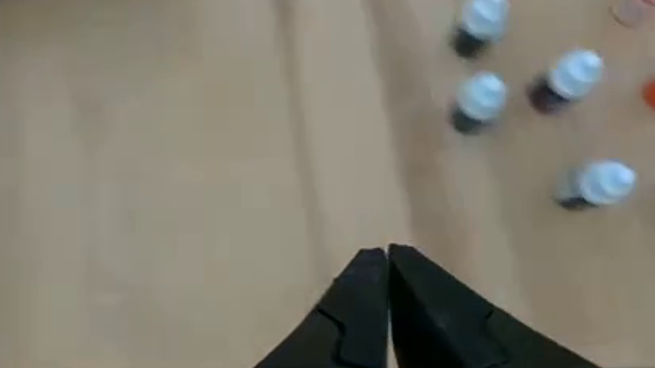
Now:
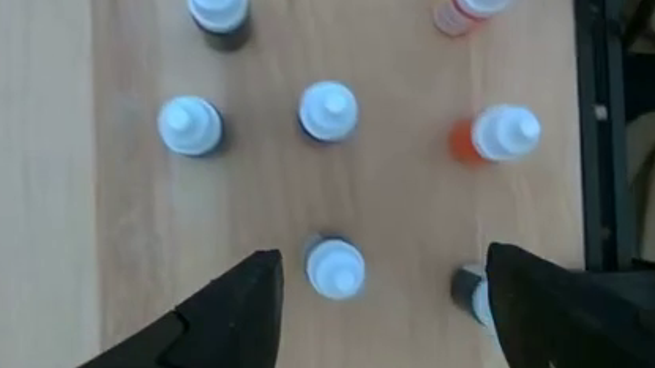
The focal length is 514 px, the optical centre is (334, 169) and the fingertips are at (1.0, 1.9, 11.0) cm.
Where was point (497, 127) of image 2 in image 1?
out of view
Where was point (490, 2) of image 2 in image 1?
out of view
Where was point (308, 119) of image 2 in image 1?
[565, 80]
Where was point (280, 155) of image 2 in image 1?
[523, 125]
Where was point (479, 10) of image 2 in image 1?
out of view
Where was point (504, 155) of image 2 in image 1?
out of view
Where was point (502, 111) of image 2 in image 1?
out of view
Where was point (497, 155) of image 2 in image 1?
out of view
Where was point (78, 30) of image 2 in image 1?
[368, 58]
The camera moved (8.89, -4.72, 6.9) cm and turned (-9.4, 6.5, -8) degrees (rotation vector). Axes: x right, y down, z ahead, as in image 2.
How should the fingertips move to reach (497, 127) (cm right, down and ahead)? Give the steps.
In image 1: out of view, so can't triangulate
Depth by eye ≈ 15.6 cm
Right of the camera = (x − centre x) × depth ÷ focal length = (497 − 334) × 15.6 ÷ 514 = 4.9 cm
Down from the camera = (y − centre y) × depth ÷ focal length = (127 − 169) × 15.6 ÷ 514 = -1.3 cm
Offset = (right, down, depth) − fingertips = (4.9, -1.3, 15.6) − (1.0, 1.9, 11.0) = (3.9, -3.2, 4.6) cm
Between the fingers? no
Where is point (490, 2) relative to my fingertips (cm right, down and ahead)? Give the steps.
In image 1: out of view, so can't triangulate
Depth by eye ≈ 15.9 cm
Right of the camera = (x − centre x) × depth ÷ focal length = (490 − 334) × 15.9 ÷ 514 = 4.8 cm
Down from the camera = (y − centre y) × depth ÷ focal length = (2 − 169) × 15.9 ÷ 514 = -5.2 cm
Offset = (right, down, depth) − fingertips = (4.8, -5.2, 15.9) − (1.0, 1.9, 11.0) = (3.8, -7.1, 4.9) cm
Between the fingers? no
